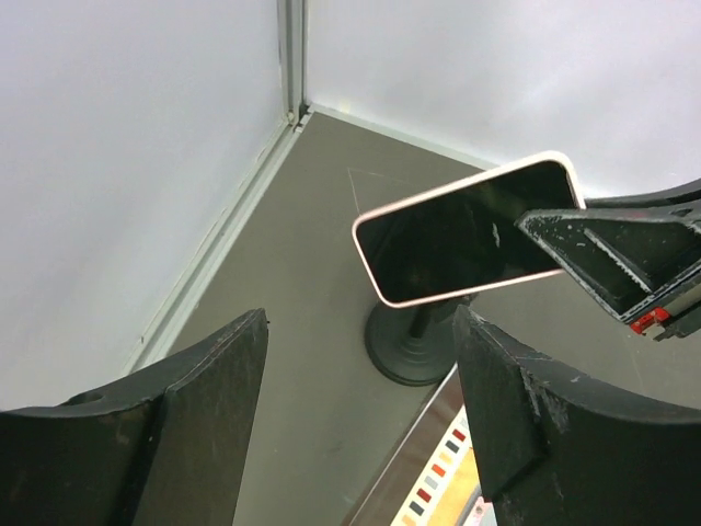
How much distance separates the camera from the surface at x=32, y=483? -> 5.0 cm
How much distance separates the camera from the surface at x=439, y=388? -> 47.5 cm
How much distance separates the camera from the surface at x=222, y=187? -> 58.8 cm
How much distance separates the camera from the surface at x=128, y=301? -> 45.9 cm
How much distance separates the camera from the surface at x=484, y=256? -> 28.1 cm
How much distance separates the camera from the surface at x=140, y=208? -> 42.5 cm
